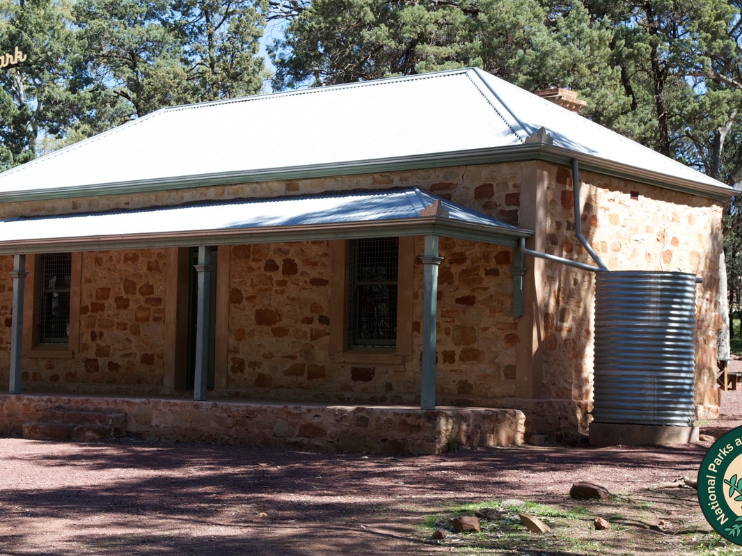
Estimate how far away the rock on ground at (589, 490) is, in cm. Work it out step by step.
Endpoints: (569, 492), (610, 493)
Physical size ≈ 28.3 cm
Apparent size = √((610 - 569)² + (493 - 492)²) = 41 px
Focal length ≈ 1060 px
Depth = focal length · physical size / apparent size = 1060 · 28.3 / 41 = 731.7 cm
